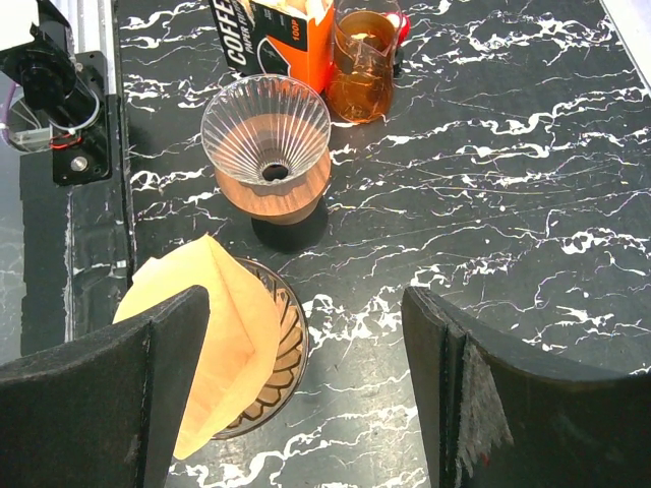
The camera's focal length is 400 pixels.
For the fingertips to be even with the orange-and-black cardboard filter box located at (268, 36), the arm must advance 15.4 inches.
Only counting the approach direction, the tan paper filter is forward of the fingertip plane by 2.2 inches.
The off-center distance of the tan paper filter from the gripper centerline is 2.0 inches left.
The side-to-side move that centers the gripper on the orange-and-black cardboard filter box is 2.0 inches left.
